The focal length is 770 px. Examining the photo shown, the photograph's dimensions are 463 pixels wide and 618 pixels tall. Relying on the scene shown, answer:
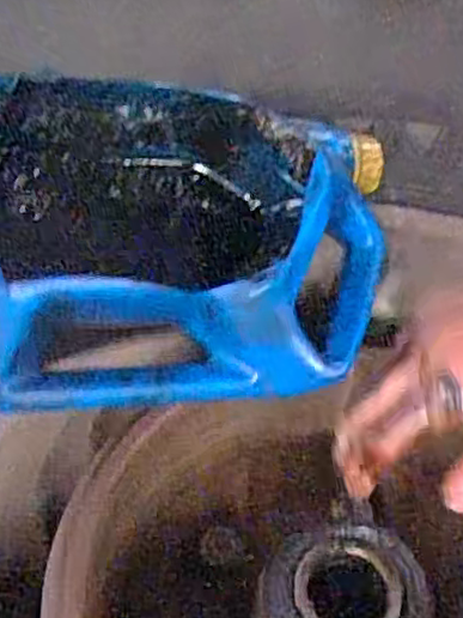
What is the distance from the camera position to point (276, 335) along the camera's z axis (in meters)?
0.511

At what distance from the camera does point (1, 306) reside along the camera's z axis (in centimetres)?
43.4

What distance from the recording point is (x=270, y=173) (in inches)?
23.34

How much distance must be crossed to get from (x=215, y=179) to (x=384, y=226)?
0.148 meters

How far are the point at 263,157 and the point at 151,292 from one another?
0.584 feet

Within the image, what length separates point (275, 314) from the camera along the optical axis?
49.9cm

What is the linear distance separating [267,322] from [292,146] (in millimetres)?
117

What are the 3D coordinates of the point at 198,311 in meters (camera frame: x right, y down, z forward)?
(-0.021, 0.002, 0.481)

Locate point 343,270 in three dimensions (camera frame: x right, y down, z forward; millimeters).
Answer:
(85, -29, 578)

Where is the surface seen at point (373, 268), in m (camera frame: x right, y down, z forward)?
(0.107, -0.030, 0.578)

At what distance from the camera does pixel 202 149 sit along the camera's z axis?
577 millimetres

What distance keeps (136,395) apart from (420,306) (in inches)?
10.65

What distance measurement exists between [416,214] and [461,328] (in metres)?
0.100

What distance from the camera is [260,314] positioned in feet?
1.633

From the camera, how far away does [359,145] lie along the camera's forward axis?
1.845ft

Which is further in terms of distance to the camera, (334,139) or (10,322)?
(334,139)

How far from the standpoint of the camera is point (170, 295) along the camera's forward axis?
46.3cm

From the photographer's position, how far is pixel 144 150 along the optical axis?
0.572m

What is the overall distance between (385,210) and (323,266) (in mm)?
94
